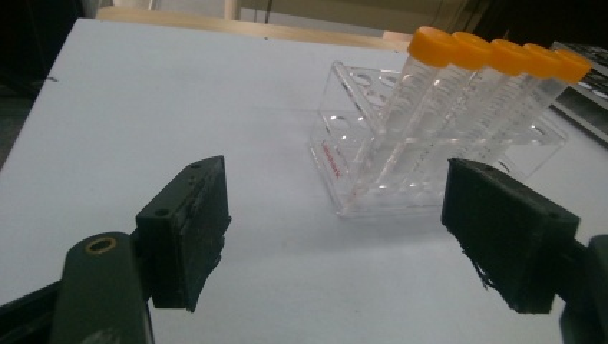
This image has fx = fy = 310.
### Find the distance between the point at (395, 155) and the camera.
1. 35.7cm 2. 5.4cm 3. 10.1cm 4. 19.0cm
4. 19.0cm

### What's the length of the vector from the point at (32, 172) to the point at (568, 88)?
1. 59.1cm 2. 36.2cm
1. 59.1cm

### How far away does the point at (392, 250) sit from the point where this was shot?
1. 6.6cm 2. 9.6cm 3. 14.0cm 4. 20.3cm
4. 20.3cm

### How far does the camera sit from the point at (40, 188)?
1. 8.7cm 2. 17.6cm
2. 17.6cm

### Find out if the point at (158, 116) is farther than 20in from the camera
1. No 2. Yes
1. No

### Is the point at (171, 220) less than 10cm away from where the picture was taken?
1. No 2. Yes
2. Yes

